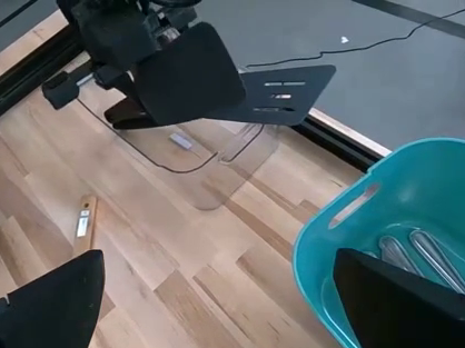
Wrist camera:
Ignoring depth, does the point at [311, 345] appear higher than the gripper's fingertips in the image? no
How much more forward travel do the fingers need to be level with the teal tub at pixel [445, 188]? 21.5 centimeters
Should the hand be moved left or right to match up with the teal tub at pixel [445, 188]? right
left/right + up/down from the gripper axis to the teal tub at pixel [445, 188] 22.2 centimeters right, 5.0 centimeters down
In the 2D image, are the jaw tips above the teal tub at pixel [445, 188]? no
